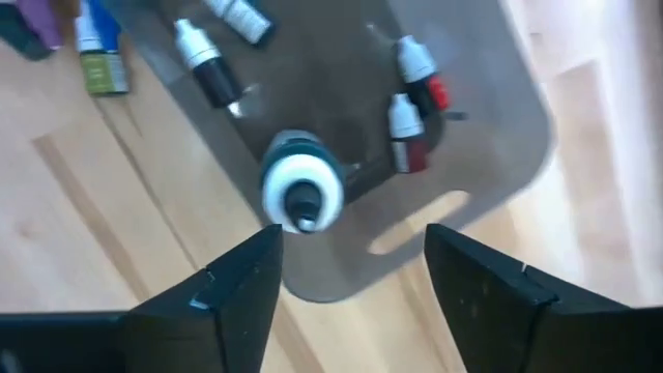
Can you tell how far pixel (x=160, y=281) is from the camera?
226 mm
Can you tell how far pixel (x=631, y=263) is from the camera?
276 mm
Can you tell how far pixel (x=108, y=217) is from the camera?
212 mm
Can you tell how far pixel (x=87, y=108) is from the camera?
197 mm
Can you tell how far pixel (x=486, y=53) is from the camera?
218 mm
